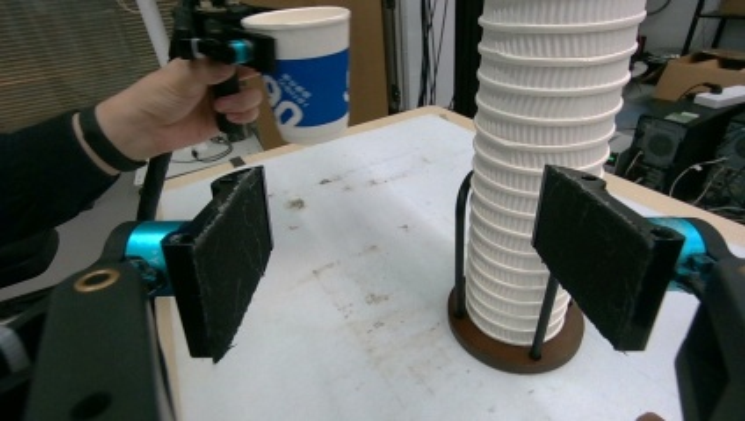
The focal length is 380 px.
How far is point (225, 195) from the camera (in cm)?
8.6
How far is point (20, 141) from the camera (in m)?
0.312
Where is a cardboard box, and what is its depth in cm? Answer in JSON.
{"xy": [710, 65], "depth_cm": 214.8}
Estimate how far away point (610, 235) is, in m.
0.080
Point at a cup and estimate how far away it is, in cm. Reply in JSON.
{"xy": [306, 83], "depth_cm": 27.6}
